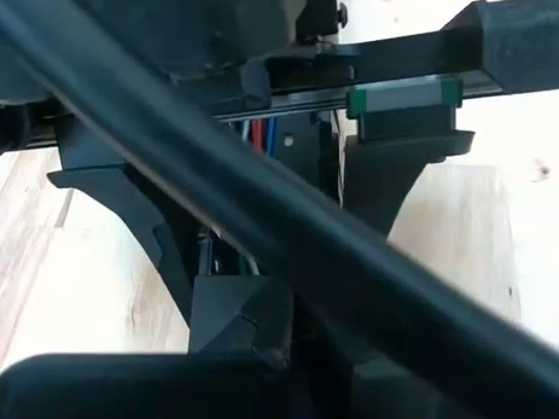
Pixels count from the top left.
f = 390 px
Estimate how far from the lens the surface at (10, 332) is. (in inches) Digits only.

6.0

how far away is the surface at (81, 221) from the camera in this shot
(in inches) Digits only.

6.8

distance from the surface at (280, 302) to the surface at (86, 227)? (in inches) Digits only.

5.0

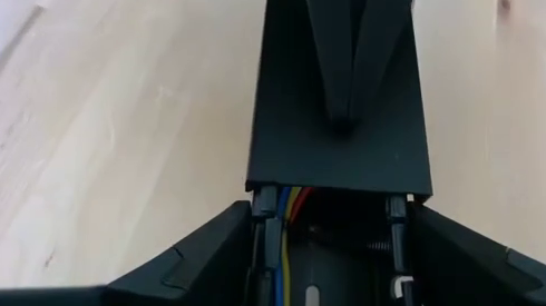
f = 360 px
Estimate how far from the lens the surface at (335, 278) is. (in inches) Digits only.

4.1

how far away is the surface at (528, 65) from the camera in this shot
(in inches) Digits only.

6.8

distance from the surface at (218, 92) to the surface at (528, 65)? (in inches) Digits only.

6.1

